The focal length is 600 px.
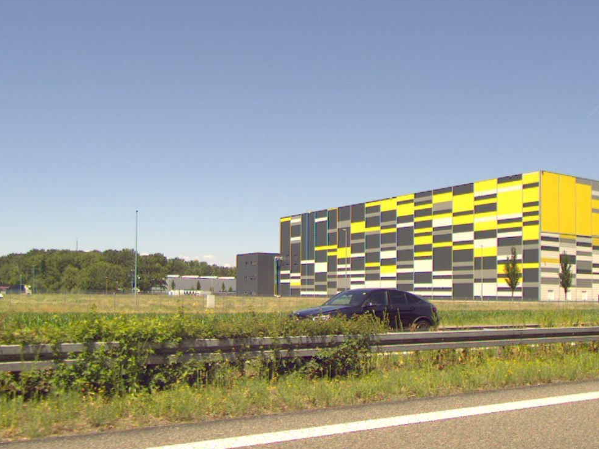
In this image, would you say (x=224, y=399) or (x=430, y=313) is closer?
(x=224, y=399)

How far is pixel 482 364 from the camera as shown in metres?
10.3

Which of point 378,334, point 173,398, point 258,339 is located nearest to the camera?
point 173,398

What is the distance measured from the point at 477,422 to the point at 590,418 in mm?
1459

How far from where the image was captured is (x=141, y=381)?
7.48 m

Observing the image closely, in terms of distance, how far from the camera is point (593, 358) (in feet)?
39.5

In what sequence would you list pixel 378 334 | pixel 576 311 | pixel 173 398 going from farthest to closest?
pixel 576 311
pixel 378 334
pixel 173 398

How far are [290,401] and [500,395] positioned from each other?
9.68ft

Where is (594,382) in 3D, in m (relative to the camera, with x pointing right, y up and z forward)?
(4.46, -2.34, 9.55)

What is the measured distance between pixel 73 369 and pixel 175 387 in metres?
1.33

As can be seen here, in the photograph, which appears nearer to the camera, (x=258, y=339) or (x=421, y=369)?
(x=258, y=339)

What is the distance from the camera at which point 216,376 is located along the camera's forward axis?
7795 millimetres

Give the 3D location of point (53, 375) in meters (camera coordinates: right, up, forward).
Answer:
(-2.96, -1.73, 6.88)

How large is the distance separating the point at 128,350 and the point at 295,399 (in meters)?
2.18

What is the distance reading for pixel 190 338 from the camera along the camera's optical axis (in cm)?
802

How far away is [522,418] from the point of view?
6880 mm

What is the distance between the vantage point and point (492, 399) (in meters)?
7.90

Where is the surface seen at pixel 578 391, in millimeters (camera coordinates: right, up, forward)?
(3893, -2267, 8771)

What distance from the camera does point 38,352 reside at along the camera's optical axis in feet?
22.5

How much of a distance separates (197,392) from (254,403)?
723 mm

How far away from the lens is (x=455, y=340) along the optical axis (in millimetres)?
11196

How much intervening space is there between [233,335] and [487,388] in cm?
367

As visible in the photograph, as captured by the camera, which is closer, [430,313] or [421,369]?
[421,369]
